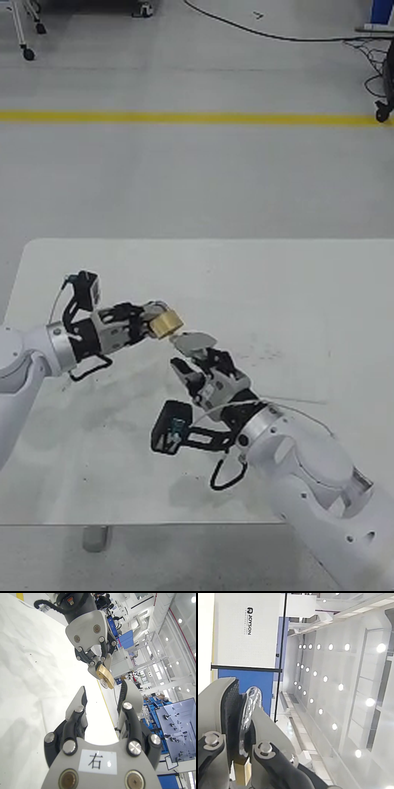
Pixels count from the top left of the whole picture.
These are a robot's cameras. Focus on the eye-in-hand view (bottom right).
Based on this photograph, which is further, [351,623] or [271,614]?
[351,623]

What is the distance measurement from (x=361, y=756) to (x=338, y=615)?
6.53m

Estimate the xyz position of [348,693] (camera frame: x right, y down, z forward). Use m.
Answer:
(2.456, 0.122, 10.531)

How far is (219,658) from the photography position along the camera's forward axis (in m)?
3.00

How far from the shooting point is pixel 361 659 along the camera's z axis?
10.23 meters

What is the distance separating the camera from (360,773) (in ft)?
31.27

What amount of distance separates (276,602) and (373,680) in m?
7.72

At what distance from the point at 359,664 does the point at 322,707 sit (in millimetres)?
2772

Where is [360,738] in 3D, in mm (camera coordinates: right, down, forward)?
(2840, 2155, 9888)

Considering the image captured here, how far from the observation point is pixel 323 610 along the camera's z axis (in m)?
10.69

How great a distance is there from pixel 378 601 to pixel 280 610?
251.70 inches

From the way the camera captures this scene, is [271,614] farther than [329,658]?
No

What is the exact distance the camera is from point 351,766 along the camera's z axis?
9.75 m

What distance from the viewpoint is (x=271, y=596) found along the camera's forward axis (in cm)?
288.3

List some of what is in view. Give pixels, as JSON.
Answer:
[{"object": "steel shackle", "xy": [248, 712]}]

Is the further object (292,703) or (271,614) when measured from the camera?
(292,703)

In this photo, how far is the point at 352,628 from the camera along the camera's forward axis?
10.69 m

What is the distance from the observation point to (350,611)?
9.46 meters
